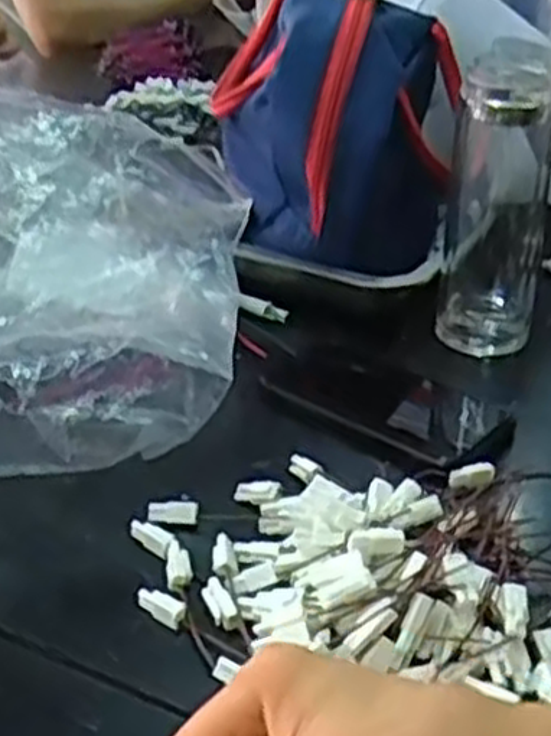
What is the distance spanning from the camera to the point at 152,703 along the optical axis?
411 mm

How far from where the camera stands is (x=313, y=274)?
69.4cm

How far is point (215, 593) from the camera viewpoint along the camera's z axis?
457 millimetres

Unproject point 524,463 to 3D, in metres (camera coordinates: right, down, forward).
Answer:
(0.143, 0.055, 0.561)

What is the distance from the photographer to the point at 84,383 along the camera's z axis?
0.534m

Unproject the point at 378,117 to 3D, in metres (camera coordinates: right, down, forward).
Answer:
(0.073, -0.175, 0.704)

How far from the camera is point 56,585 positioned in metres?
0.474

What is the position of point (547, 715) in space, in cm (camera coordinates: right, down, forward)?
(7.9, 10.0, 27.8)

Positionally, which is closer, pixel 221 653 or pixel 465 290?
pixel 221 653

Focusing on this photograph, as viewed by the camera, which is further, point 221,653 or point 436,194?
point 436,194

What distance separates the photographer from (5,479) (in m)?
0.539

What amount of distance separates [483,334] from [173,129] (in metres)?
0.549

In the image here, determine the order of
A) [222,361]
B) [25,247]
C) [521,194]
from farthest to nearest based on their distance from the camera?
[521,194] > [25,247] > [222,361]

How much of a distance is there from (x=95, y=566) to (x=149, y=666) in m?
0.074

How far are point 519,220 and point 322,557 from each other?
424mm

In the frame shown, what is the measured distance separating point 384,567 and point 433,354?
268 mm

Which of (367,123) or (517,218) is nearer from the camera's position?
(367,123)

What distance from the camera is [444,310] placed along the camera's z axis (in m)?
0.708

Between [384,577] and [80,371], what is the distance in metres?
0.195

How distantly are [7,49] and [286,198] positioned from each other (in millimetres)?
554

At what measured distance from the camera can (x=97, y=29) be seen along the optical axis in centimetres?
157.7

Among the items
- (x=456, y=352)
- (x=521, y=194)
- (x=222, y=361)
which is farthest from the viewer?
(x=521, y=194)

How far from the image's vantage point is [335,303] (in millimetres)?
707
